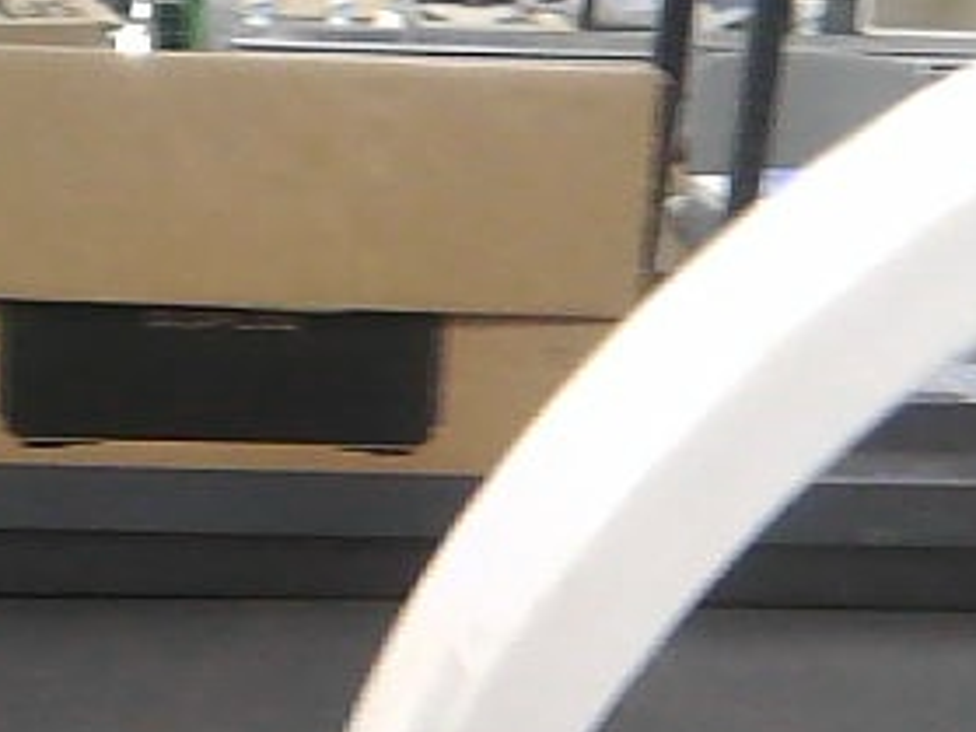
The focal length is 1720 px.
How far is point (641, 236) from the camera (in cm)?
93.1
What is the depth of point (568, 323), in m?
0.947
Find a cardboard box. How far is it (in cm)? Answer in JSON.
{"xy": [113, 260], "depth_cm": 91.9}
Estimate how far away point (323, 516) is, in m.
0.947
